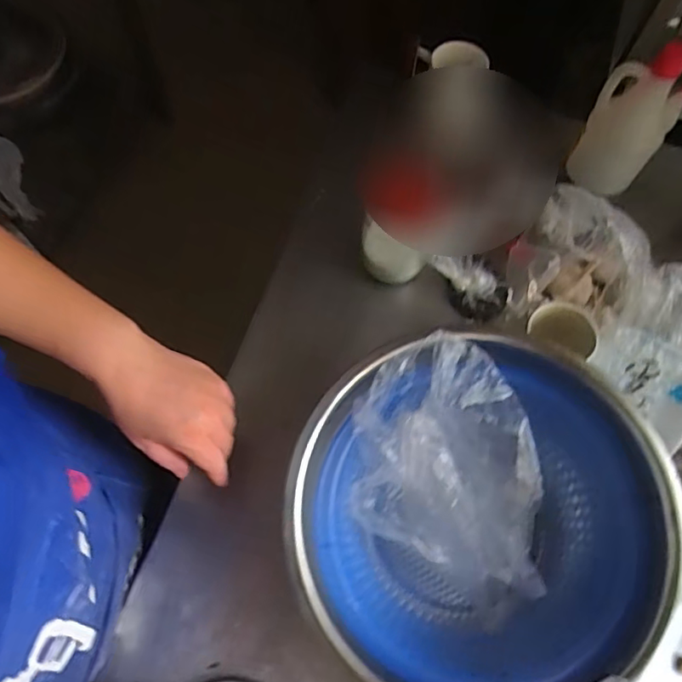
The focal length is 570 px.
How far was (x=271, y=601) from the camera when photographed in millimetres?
566

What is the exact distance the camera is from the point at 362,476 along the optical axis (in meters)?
0.56

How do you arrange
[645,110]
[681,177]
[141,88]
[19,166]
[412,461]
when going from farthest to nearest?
[141,88] > [19,166] > [681,177] > [645,110] > [412,461]

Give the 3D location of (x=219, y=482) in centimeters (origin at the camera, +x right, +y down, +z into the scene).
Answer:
(-10.9, 12.7, 51.0)

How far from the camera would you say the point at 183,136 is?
174.0cm

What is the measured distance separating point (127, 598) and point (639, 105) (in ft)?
2.48

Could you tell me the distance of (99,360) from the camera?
17.54 inches

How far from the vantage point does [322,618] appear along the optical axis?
0.45m

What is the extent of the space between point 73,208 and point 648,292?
154.3cm

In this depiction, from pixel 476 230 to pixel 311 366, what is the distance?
0.25 metres

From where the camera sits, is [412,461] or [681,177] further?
[681,177]

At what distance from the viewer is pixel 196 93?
1.71 metres

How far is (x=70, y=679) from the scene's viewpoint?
430 millimetres

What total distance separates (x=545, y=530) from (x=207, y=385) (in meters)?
0.37

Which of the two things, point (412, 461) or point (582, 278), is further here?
point (582, 278)

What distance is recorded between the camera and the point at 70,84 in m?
1.61

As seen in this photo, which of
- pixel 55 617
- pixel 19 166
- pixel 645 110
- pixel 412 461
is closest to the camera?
pixel 55 617

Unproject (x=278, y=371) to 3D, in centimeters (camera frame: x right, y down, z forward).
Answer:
(-7.4, 3.6, 67.0)

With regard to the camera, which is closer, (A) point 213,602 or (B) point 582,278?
(A) point 213,602

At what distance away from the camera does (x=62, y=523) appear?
36.1 cm

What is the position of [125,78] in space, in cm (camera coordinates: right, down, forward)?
(-65.6, -79.8, 172.8)

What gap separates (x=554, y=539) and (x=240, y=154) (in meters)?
1.47

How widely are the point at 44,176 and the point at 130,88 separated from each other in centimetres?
39.4
